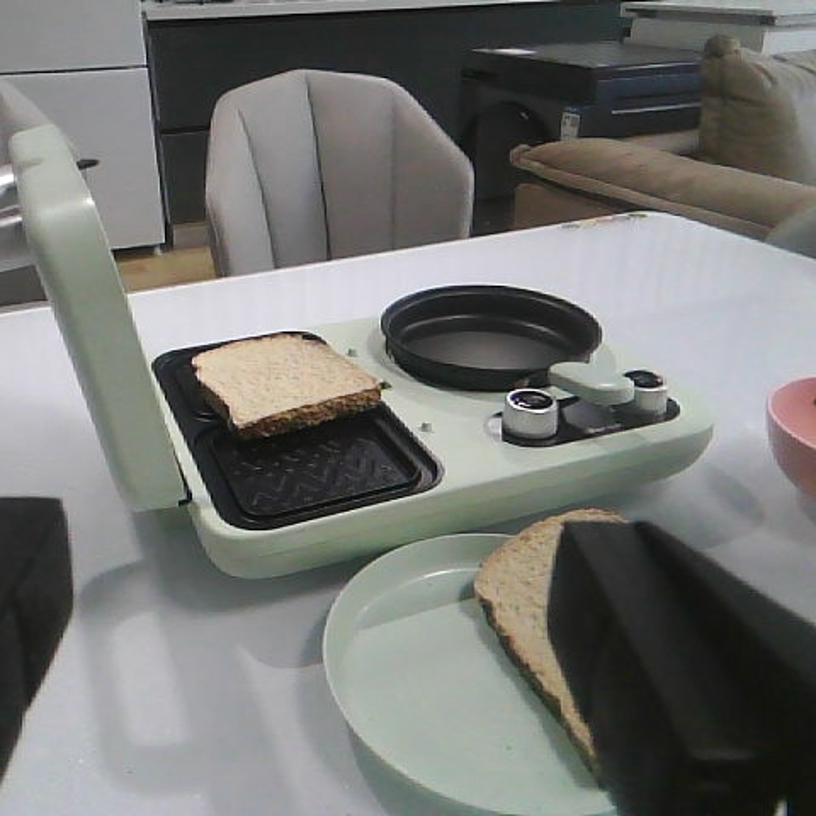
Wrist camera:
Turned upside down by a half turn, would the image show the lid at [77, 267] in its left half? no
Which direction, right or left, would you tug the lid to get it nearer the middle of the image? right
